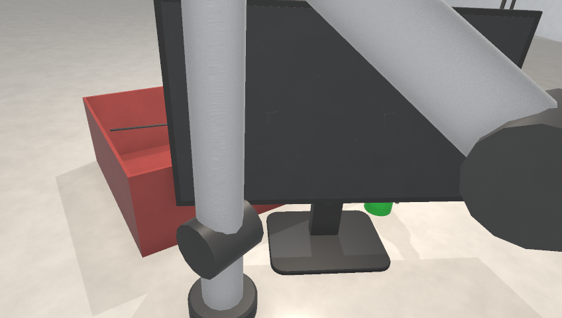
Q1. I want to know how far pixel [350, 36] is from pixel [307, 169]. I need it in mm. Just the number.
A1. 380

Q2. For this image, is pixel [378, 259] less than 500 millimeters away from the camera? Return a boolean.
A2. false

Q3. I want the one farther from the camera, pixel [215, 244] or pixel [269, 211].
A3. pixel [269, 211]

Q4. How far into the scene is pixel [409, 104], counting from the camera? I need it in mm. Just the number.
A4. 580

